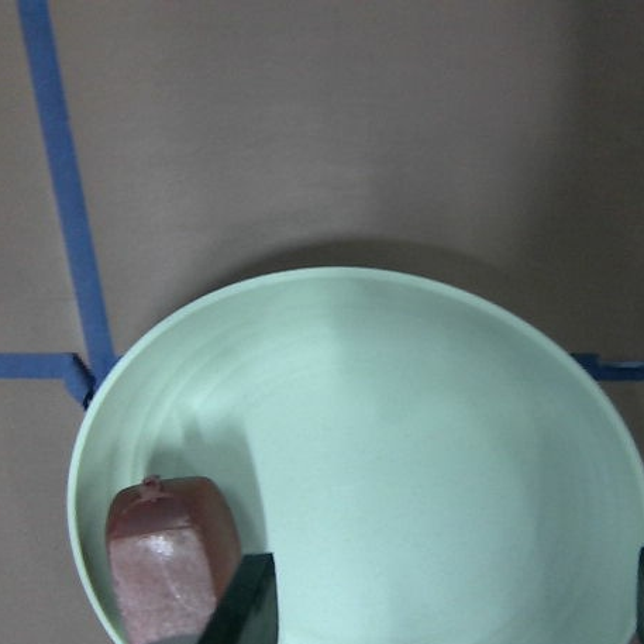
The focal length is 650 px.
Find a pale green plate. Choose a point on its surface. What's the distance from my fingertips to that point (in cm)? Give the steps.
Where the fingertips would meet: at (453, 575), depth ~ 16.0 cm
Pale green plate: at (437, 479), depth ~ 23.8 cm
Forward = object depth - fingertip depth = 23.8 - 16.0 = 7.8 cm
Right of the fingertips ~ 0.0 cm
Down from the fingertips ~ -0.7 cm
Straight-line distance = sqrt(forward**2 + right**2 + down**2) = sqrt(7.8**2 + 0.0**2 + (-0.7)**2) = 7.8 cm
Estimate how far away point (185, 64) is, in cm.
20.3
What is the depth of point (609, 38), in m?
0.20
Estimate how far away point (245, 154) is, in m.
0.21
